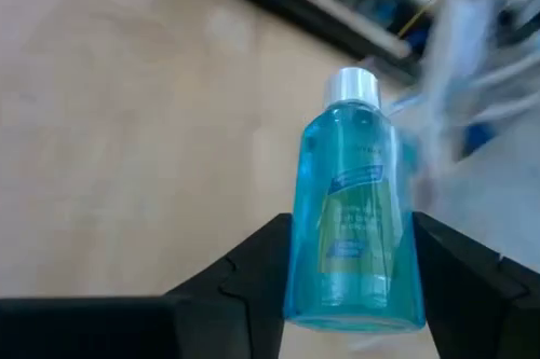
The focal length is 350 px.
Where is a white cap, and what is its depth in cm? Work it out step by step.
Pixel: (353, 86)
Edge pixels: (327, 87), (377, 88)
Apparent span = √((377 − 327)² + (88 − 87)²) = 50 px
Real span ≈ 1.7 cm
Depth = focal length × real span / apparent span = 350 × 1.7 / 50 = 11.9 cm
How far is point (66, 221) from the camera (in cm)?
14.9
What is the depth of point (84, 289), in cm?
13.8
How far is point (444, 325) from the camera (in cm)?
8.1
